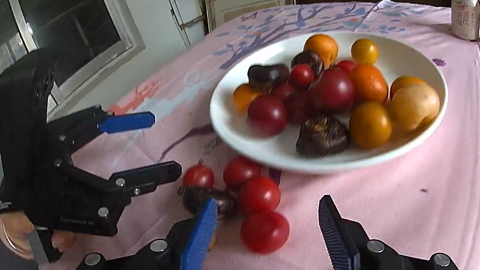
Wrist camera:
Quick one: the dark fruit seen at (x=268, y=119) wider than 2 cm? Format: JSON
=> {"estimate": true}
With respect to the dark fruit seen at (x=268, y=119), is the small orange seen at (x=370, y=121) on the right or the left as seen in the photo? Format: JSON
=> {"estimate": "right"}
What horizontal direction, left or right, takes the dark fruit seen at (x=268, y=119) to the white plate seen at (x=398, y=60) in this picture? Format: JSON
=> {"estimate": "right"}
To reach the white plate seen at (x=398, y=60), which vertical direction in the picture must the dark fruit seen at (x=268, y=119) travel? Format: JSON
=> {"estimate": "up"}
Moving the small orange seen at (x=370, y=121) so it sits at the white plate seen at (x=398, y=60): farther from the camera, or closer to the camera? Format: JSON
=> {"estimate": "farther"}
